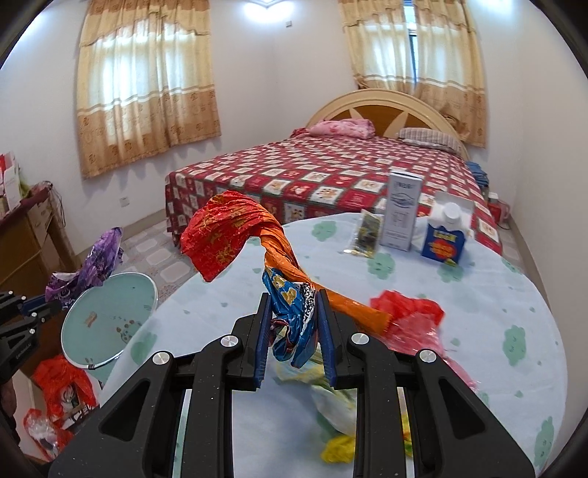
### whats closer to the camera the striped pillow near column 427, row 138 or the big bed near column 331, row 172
Pretty sure it's the big bed.

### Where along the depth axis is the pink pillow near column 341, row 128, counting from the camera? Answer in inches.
Around 77.4 inches.

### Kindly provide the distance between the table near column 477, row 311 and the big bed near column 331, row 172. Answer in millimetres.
Looks like 659 millimetres.

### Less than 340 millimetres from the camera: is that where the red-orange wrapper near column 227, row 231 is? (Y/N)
Y

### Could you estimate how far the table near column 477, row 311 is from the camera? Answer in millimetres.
219 millimetres or so.

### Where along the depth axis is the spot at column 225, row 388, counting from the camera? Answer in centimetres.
5.5 centimetres.

